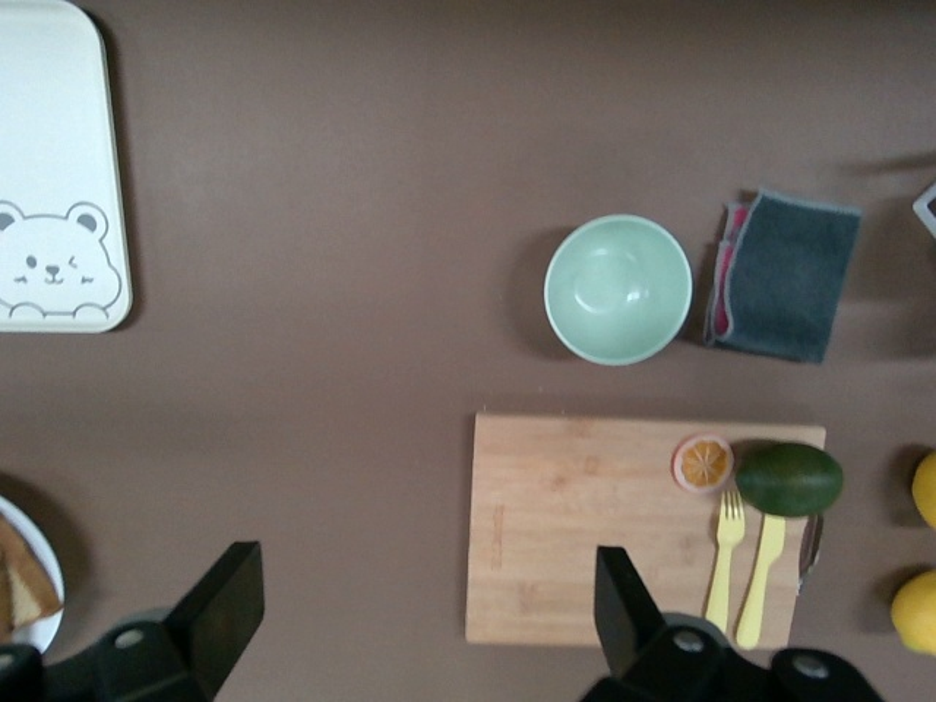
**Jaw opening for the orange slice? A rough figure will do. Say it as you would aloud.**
Six centimetres.

